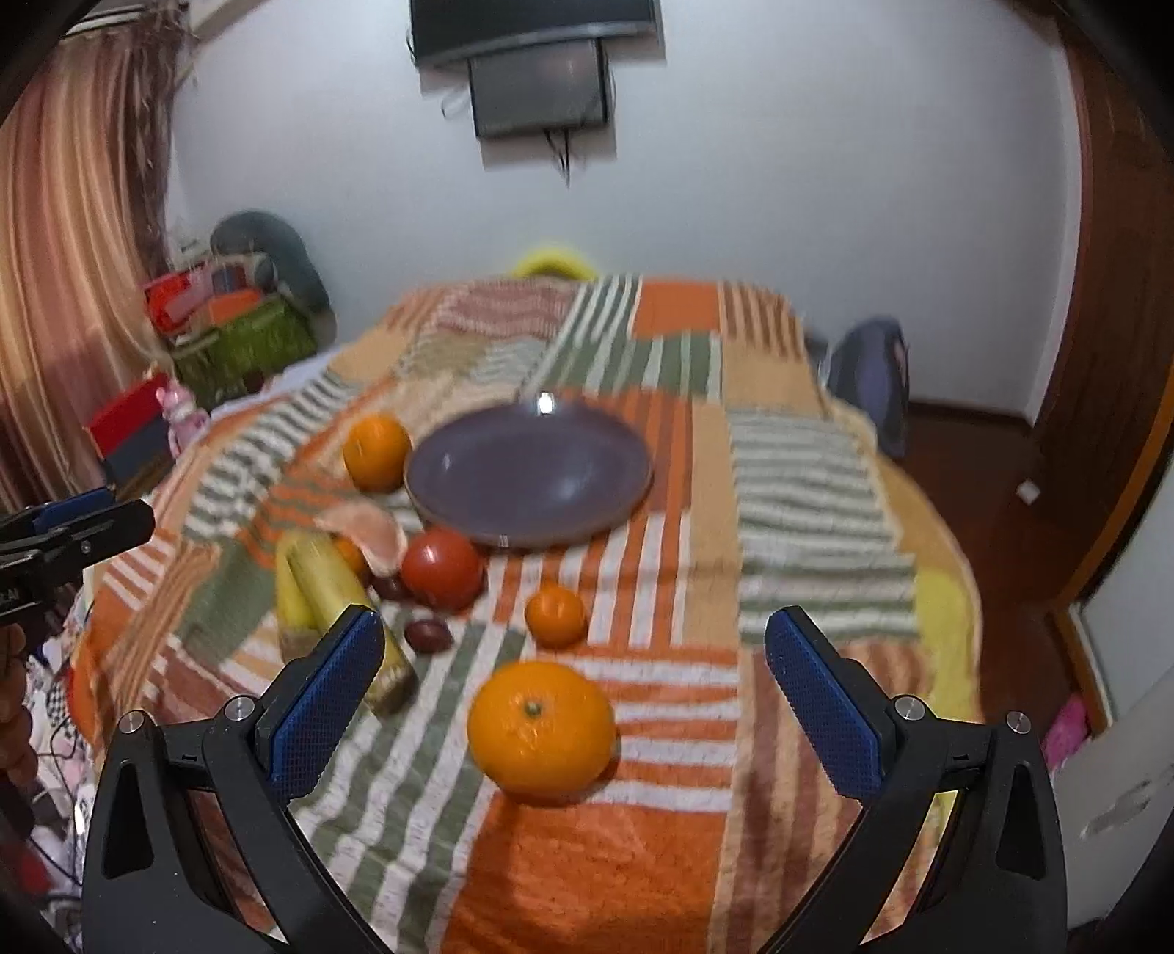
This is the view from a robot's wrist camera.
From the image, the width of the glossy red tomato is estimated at 0.052 m.
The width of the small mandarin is 0.034 m.
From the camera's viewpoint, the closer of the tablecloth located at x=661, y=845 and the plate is the tablecloth.
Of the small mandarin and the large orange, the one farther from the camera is the small mandarin.
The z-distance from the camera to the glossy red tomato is 0.252 m.
